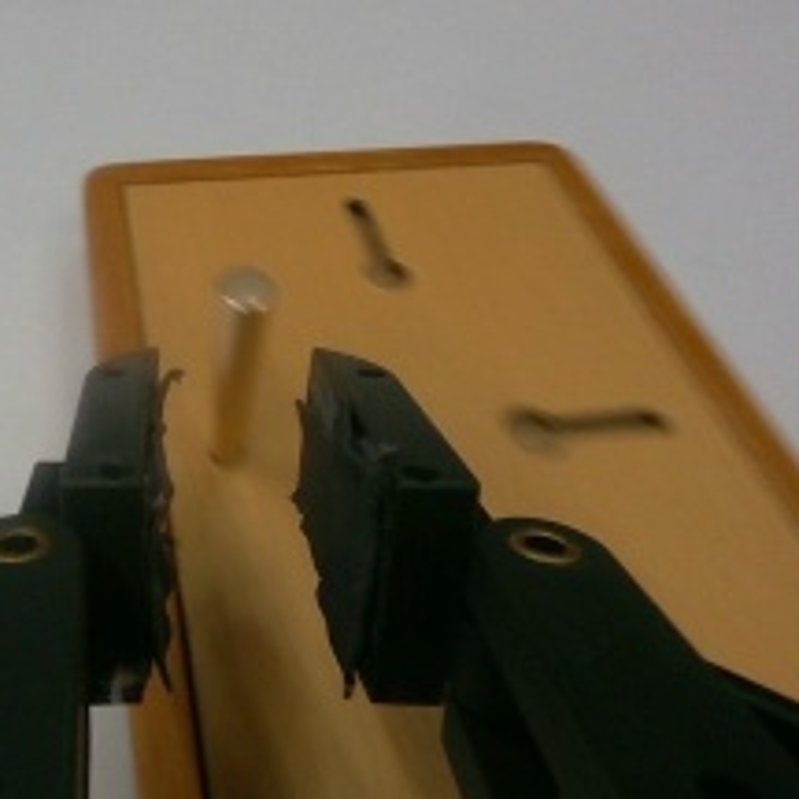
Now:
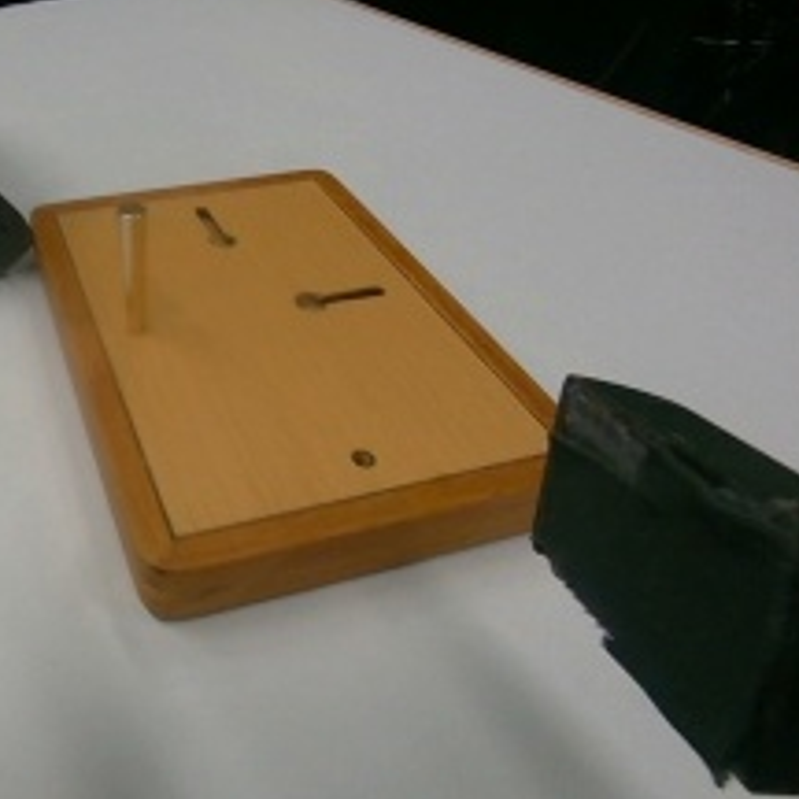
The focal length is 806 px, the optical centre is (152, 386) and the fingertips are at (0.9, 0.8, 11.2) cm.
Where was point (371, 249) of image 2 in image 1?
[640, 322]
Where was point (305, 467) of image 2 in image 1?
out of view
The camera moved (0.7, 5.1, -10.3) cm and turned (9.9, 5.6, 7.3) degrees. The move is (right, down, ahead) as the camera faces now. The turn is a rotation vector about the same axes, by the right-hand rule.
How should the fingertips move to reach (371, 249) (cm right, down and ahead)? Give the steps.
Same point in image 1: (640, 322)
Lens distortion: small
Without the rotation = (640, 322) rotated by (-9.9, -5.6, -7.3) degrees = (533, 408)
Shift in x = 533 - 371 = 162 px
Pixels from centre = 533 - 152 = 381 px
Depth = (focal length * move right - pixels from centre * move ahead) / shift = (806 * 0.7 - 381 * (-10.3)) / 162 = (564.2 - (-3924.3)) / 162 = 4488.5 / 162 = 27.7 cm
Right of the camera = (x - centre x) * depth / focal length = (371 - 152) * 27.7 / 806 = 7.5 cm
Down from the camera = (y - centre y) * depth / focal length = (249 - 386) * 27.7 / 806 = -4.7 cm
From the fingertips = (right, down, depth) - fingertips = (7.5, -4.7, 27.7) - (0.9, 0.8, 11.2) = (6.6, -5.5, 16.5) cm
If I closed now, would that point be between the fingertips? no
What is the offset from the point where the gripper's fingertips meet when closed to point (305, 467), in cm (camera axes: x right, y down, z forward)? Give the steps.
Same point in image 1: out of view, so can't triangulate
Depth ~ 19.7 cm
Right of the camera = (x - centre x) * depth / focal length = (305 - 152) * 19.7 / 806 = 3.7 cm
Down from the camera = (y - centre y) * depth / focal length = (467 - 386) * 19.7 / 806 = 2.0 cm
From the fingertips = (right, down, depth) - fingertips = (3.7, 2.0, 19.7) - (0.9, 0.8, 11.2) = (2.8, 1.2, 8.5) cm
If I closed now, would that point be between the fingertips? no
